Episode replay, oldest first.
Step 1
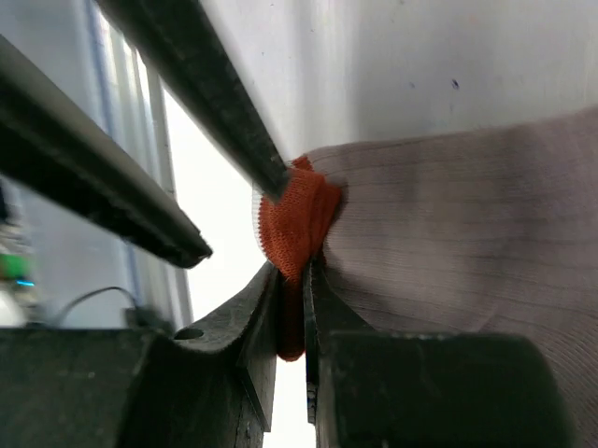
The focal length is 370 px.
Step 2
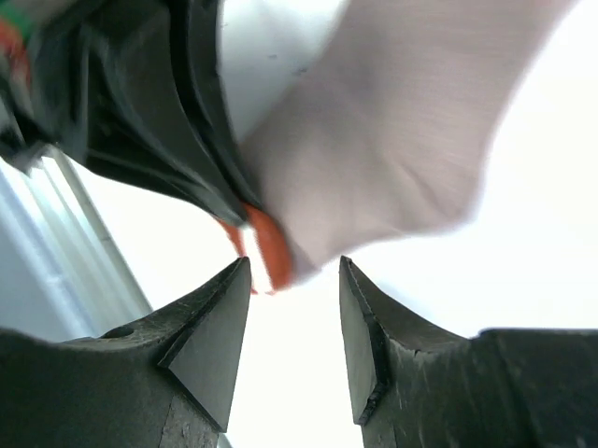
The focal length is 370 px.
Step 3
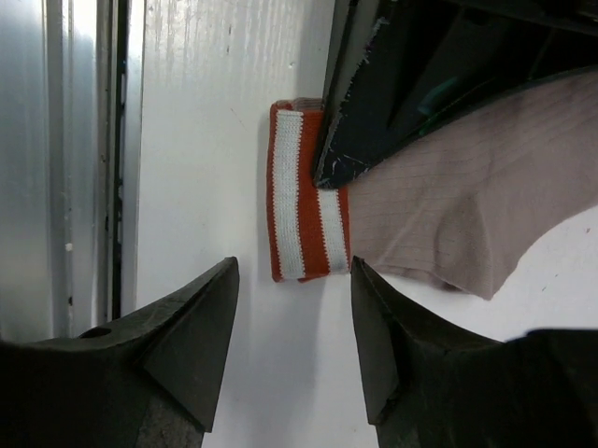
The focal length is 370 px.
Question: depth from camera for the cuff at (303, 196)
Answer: 15.4cm

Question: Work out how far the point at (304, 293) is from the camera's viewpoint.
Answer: 18.4cm

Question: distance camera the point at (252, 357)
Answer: 18.7cm

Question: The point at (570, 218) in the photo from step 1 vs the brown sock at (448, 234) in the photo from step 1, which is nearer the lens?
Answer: the point at (570, 218) in the photo from step 1

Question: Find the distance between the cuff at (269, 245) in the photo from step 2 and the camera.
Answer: 19.1cm

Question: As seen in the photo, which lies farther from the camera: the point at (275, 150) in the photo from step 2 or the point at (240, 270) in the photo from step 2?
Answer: the point at (275, 150) in the photo from step 2

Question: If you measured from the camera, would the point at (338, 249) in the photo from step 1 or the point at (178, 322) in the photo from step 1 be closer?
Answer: the point at (338, 249) in the photo from step 1

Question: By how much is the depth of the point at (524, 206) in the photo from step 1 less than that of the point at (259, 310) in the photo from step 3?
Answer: 8.4cm

